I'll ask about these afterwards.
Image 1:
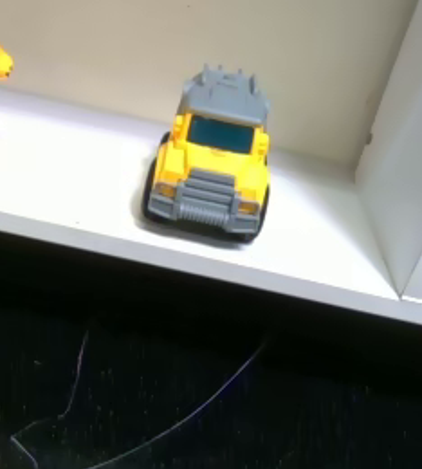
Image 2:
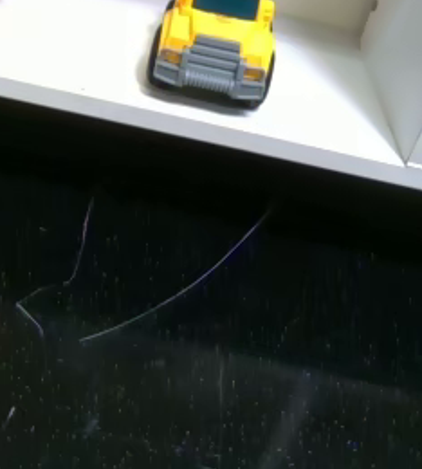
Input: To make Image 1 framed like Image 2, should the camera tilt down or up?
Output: down
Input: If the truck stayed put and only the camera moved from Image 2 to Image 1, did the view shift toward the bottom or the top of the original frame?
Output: the top
